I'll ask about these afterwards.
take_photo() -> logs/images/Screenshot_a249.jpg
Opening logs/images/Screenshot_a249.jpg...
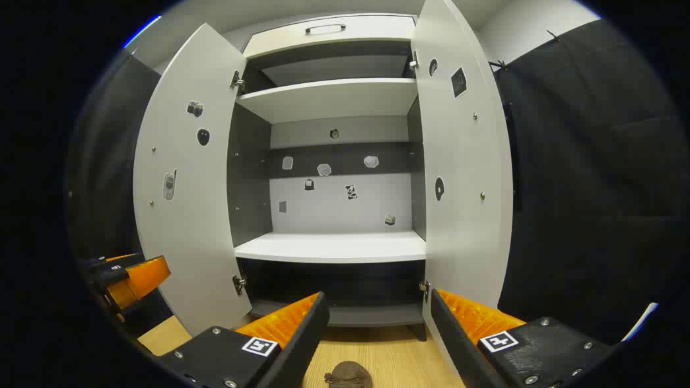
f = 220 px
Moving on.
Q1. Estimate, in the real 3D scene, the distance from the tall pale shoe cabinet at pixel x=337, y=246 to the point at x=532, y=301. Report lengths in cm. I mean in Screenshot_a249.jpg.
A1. 102.8

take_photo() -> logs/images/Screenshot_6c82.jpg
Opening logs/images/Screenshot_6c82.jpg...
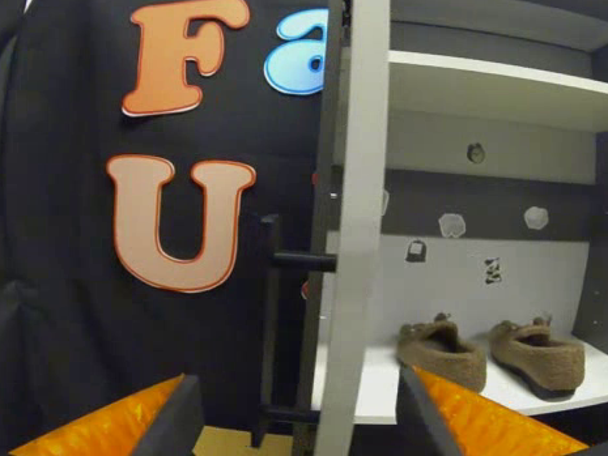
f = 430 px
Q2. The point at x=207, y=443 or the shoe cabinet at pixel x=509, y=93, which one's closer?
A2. shoe cabinet at pixel x=509, y=93

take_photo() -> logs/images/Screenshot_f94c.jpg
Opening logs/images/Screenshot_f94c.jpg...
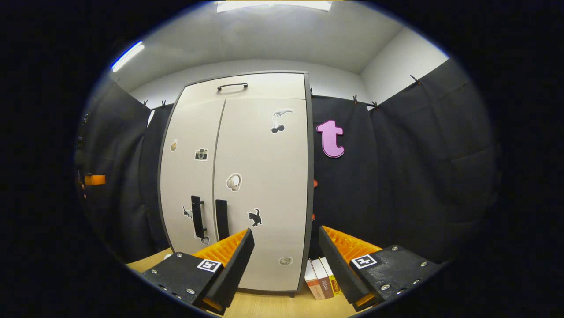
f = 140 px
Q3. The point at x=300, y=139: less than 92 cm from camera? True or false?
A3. true

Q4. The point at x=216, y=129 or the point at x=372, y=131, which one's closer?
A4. point at x=216, y=129

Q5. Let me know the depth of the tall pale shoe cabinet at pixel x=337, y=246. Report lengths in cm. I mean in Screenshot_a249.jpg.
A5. 53.5

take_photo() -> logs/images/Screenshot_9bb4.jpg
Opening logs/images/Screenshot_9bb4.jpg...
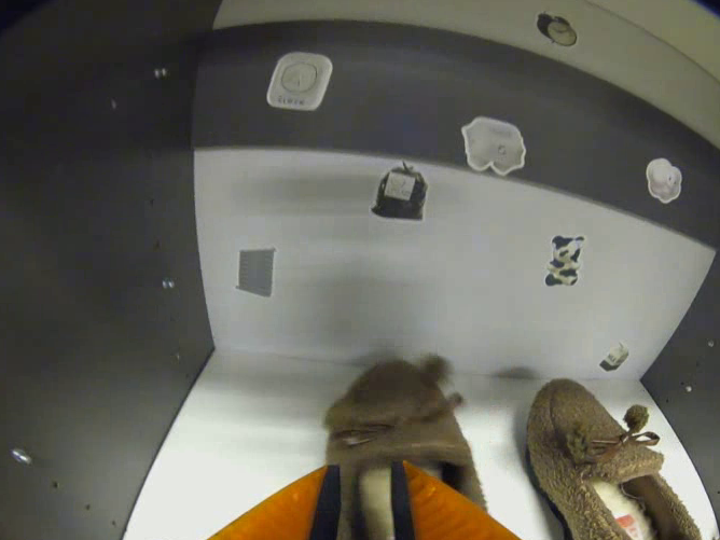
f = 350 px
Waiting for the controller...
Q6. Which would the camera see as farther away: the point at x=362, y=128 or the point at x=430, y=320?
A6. point at x=430, y=320

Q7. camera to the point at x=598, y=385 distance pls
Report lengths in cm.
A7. 31.1

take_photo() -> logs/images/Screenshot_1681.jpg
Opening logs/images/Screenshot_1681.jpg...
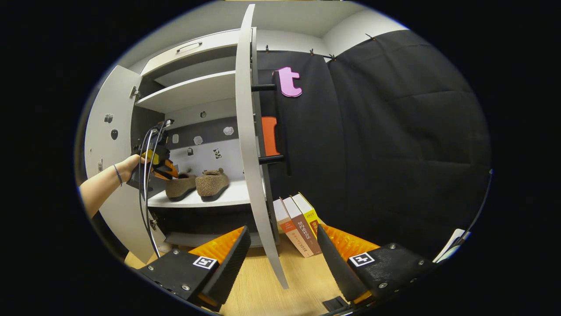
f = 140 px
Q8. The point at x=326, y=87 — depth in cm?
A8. 92.9

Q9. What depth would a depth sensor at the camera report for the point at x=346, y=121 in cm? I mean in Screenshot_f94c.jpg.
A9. 105.4

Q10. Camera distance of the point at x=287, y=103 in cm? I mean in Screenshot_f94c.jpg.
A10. 44.8

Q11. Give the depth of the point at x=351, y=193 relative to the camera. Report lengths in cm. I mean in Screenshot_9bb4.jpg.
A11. 24.2

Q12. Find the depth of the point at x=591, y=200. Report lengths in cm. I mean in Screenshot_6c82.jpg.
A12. 66.7

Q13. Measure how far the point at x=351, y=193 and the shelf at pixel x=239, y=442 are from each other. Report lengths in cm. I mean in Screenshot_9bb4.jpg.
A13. 22.3

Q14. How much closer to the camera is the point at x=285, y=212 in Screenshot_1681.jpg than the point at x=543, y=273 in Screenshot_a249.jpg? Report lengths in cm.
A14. 14.0

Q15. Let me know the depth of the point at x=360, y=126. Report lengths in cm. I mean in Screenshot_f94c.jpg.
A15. 103.4

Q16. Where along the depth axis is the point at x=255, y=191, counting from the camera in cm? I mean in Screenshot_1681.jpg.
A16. 13.1

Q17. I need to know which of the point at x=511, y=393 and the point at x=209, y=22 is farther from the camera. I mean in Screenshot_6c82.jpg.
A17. point at x=209, y=22

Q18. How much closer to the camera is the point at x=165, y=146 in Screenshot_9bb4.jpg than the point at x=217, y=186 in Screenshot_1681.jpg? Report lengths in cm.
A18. 24.1

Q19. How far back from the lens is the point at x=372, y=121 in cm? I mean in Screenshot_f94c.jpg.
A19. 107.5

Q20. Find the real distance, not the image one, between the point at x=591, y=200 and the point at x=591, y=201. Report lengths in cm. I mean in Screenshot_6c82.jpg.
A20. 0.3

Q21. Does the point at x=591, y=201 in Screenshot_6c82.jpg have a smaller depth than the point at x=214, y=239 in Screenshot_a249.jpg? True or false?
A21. false

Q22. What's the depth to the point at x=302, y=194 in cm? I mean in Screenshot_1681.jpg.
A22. 92.6

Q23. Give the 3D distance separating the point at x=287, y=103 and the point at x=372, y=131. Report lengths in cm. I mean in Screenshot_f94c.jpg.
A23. 93.4

